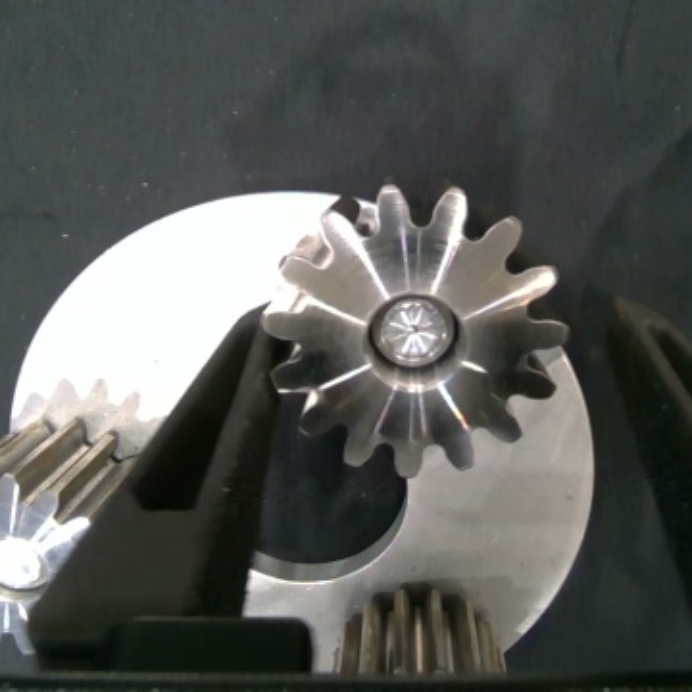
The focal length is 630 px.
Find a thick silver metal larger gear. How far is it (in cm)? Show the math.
Position in the image: (400, 304)
Edge pixels: (388, 186), (436, 445)
Apparent span = √((436 - 388)² + (445 - 186)²) = 263 px
Real span ≈ 4.4 cm
Depth = focal length × real span / apparent span = 630 × 4.4 / 263 = 10.5 cm
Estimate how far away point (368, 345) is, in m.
0.105
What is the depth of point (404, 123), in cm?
12.8
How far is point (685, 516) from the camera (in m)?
0.091
